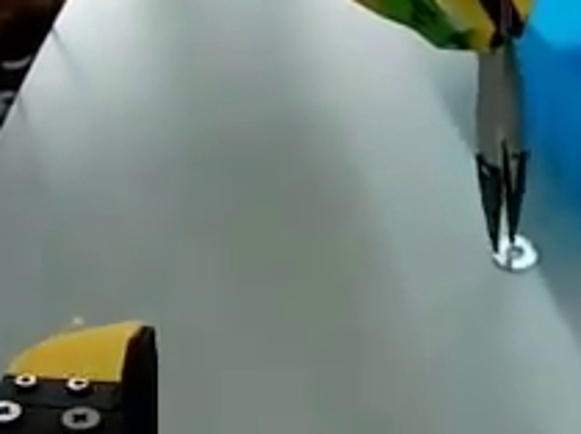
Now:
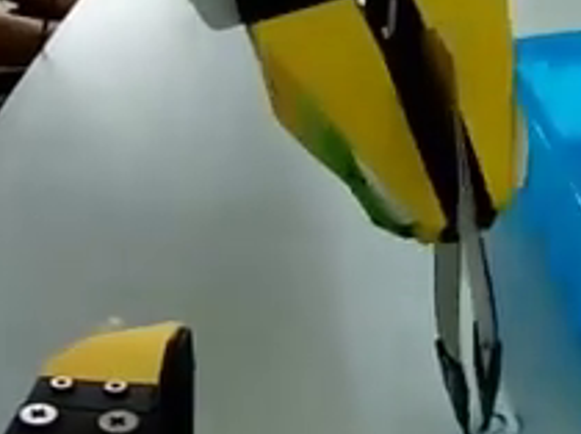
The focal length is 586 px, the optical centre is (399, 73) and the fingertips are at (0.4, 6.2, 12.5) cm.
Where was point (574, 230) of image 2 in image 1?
[557, 112]
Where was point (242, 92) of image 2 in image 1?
[231, 54]
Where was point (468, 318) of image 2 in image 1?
[501, 132]
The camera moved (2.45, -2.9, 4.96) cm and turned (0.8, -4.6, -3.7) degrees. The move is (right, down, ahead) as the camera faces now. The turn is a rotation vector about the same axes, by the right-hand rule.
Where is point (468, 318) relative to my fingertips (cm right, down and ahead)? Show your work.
Same point in image 1: (501, 132)
Lens distortion: too large to triangulate
Depth ≈ 11.8 cm
Right of the camera ≈ 1.5 cm
Down from the camera ≈ 5.3 cm
Offset = (right, down, depth) − fingertips = (1.5, 5.3, 11.8) − (0.4, 6.2, 12.5) = (1.1, -0.9, -0.7) cm
Between the fingers? yes
